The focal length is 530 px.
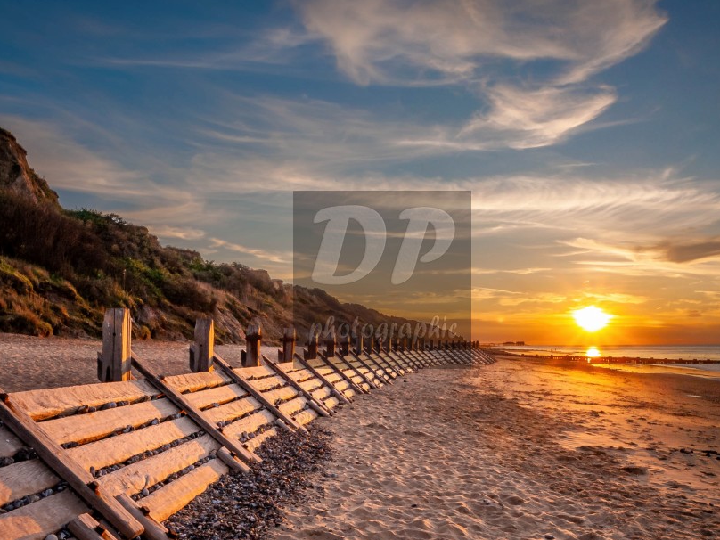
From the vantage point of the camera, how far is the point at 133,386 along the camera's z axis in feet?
22.1

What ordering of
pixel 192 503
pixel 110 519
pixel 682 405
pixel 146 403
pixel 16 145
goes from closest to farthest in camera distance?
1. pixel 110 519
2. pixel 192 503
3. pixel 146 403
4. pixel 682 405
5. pixel 16 145

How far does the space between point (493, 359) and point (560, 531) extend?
4852 cm

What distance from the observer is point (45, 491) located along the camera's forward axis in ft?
14.3

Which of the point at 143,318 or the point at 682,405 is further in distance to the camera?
the point at 143,318

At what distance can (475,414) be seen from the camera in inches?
550

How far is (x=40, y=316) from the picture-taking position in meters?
18.8

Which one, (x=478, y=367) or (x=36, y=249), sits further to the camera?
(x=478, y=367)

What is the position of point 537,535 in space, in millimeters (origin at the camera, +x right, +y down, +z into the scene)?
(1988, 2964, 5781)

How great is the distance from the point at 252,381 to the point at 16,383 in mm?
4181

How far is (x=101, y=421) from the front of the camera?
18.5 ft

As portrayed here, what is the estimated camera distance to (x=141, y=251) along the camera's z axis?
3199 cm

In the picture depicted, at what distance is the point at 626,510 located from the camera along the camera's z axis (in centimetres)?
674

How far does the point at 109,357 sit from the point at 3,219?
72.7 feet

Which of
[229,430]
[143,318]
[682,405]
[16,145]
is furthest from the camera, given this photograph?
[16,145]

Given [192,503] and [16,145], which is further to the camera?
[16,145]

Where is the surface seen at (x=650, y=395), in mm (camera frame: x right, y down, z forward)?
(12207, 5283, 21691)

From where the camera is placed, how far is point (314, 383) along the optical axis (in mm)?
14032

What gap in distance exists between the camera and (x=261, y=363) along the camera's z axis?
12.1 m

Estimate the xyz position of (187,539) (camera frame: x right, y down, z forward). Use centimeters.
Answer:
(-156, 246, 485)

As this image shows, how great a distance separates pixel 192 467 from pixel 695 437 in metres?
11.6

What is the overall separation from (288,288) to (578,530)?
54.7m

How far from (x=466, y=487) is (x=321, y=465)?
2197 millimetres
